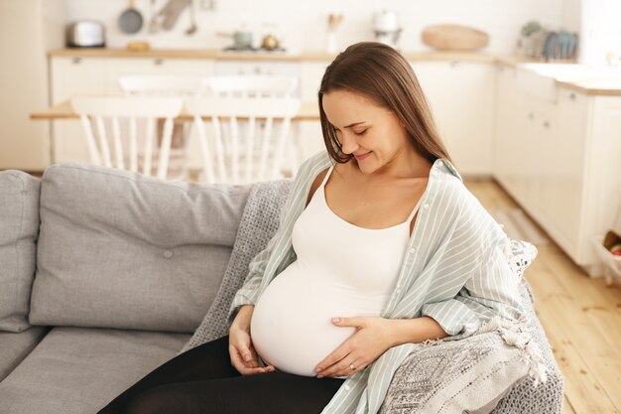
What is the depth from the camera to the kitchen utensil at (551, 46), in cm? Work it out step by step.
Edge pixels: (552, 31), (548, 60)
Actual span parallel to the image plane: about 19.8 cm
Span in the image = sqrt((552 - 548)^2 + (60 - 31)^2) = 29 px
Focal length: about 850 px
Distance from the camera = focal length * actual span / span in the image = 850 * 19.8 / 29 = 580.3 cm
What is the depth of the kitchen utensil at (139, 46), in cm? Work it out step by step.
Edge pixels: (126, 46), (150, 46)
Actual span parallel to the image plane: about 17.8 cm
Span in the image = 150 - 126 = 24 px
Distance from the camera = focal length * actual span / span in the image = 850 * 17.8 / 24 = 630.4 cm
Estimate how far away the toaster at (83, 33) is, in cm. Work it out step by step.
Edge pixels: (66, 33), (105, 33)
Actual span parallel to the image plane: about 29.5 cm
Span in the image = 105 - 66 = 39 px
Distance from the camera = focal length * actual span / span in the image = 850 * 29.5 / 39 = 642.9 cm
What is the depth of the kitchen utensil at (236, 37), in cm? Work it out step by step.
Edge pixels: (215, 34), (252, 34)
Actual span parallel to the image plane: about 27.0 cm
Span in the image = 252 - 215 = 37 px
Distance from the camera = focal length * actual span / span in the image = 850 * 27.0 / 37 = 620.3 cm
